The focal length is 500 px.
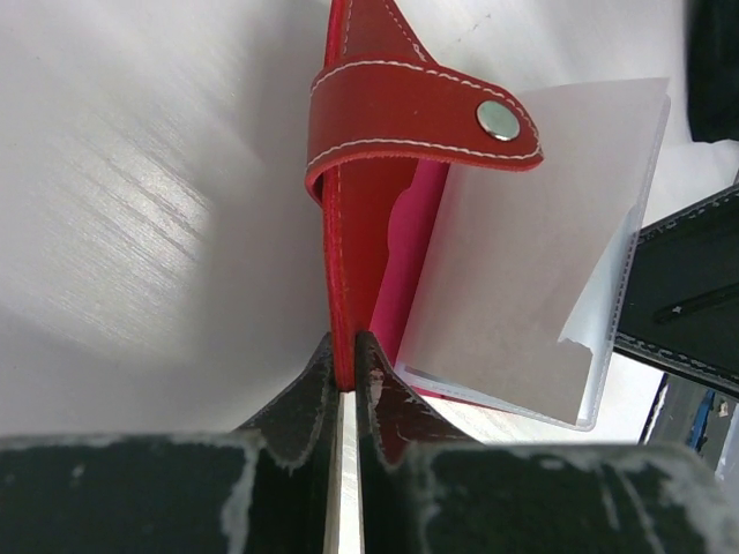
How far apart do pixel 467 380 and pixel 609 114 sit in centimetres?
8.5

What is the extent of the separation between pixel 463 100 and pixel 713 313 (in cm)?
8.8

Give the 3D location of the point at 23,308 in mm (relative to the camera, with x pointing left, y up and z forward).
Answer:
(72, -7, 101)

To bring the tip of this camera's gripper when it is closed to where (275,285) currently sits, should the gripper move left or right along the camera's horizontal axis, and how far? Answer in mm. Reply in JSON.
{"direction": "left", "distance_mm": 20}

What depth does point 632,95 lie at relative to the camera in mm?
139

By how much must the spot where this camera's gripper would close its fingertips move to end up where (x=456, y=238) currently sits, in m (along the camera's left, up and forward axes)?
(-0.033, 0.031, 0.007)

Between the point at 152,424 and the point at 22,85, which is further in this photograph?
the point at 152,424

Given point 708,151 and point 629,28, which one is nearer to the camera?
point 629,28

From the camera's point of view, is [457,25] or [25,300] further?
[457,25]

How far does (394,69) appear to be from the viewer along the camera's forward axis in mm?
101

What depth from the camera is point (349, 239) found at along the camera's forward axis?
0.121m

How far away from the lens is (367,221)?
131 millimetres

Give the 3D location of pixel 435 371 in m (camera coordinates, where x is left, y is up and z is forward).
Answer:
(-0.020, -0.028, 0.151)

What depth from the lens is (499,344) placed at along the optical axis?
5.53 inches

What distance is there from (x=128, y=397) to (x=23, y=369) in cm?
2.3

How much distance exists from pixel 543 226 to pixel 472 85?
0.174 ft

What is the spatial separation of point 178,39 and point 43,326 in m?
0.072

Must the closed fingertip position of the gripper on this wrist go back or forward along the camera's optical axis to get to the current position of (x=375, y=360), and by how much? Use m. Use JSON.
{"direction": "back", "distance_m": 0.035}

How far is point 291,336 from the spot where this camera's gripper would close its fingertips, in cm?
1.8

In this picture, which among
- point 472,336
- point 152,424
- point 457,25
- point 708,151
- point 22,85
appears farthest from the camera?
point 708,151

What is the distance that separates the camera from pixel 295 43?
5.29 inches

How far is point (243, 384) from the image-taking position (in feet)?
0.438

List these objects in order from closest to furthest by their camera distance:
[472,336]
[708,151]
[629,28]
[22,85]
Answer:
[22,85] → [472,336] → [629,28] → [708,151]

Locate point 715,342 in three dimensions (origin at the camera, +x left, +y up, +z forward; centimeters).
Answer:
(-8.9, -1.7, 13.0)

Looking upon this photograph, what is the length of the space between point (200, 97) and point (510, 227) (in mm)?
91

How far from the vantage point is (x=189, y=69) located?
4.64 inches

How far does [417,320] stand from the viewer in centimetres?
15.8
